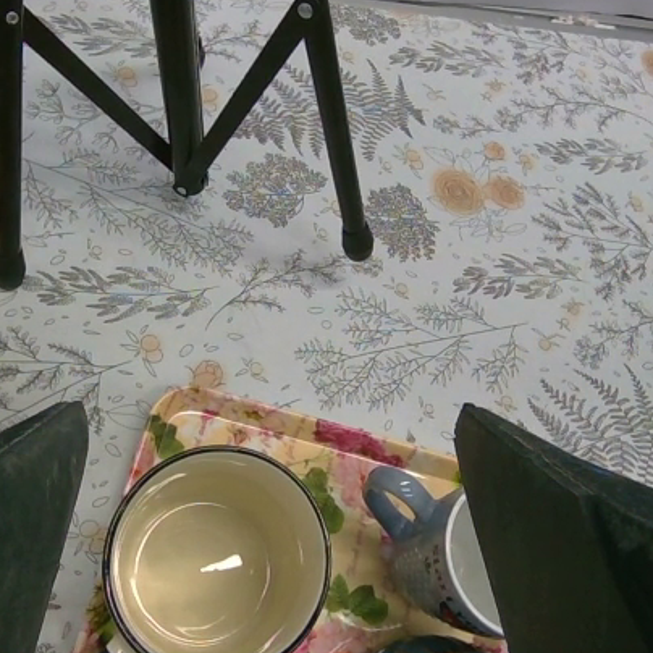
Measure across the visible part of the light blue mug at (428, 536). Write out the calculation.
Physical span ≈ 7.1 cm
Opposite edges: (405, 472), (464, 630)
Apparent span = √((464 - 405)² + (630 - 472)²) = 169 px
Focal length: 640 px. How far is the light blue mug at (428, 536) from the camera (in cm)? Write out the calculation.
Distance = focal length × physical span / apparent span = 640 × 7.1 / 169 = 26.9 cm
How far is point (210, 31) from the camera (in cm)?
47.1
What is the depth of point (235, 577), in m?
0.322
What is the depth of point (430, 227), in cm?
44.8
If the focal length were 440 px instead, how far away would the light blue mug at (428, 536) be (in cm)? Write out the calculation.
Distance = focal length × physical span / apparent span = 440 × 7.1 / 169 = 18.5 cm
